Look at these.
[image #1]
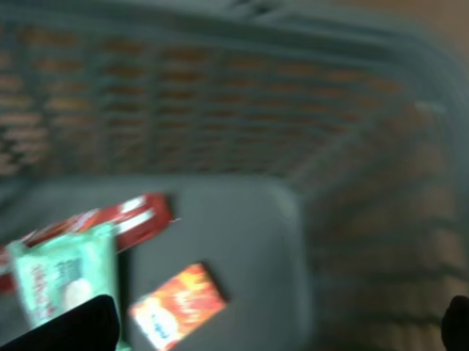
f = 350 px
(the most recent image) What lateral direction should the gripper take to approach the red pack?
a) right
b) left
b

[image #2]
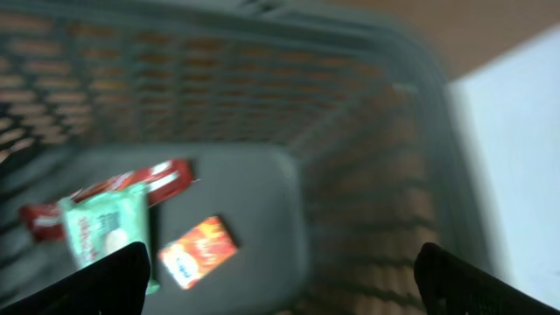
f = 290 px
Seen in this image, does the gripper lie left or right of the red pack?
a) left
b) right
b

